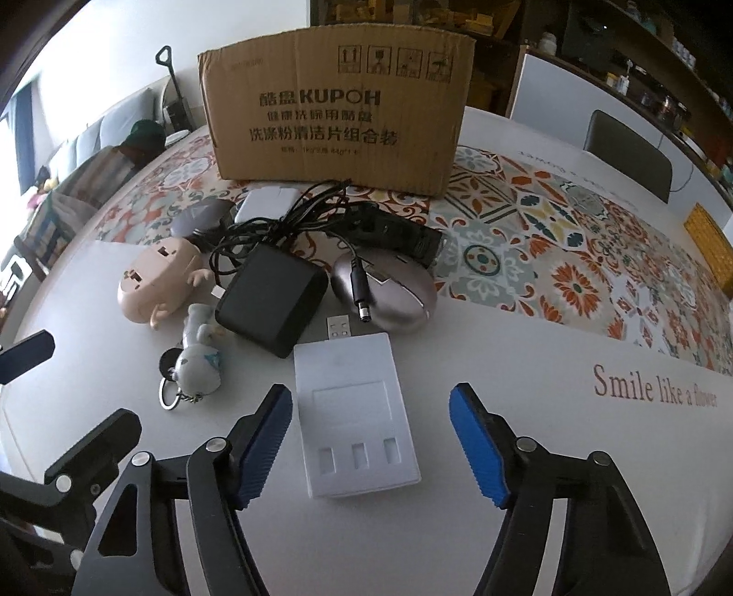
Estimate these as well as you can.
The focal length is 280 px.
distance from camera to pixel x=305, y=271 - 14.0 cm.
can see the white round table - True.
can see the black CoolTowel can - False.
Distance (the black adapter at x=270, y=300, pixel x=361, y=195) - 14.8 cm.
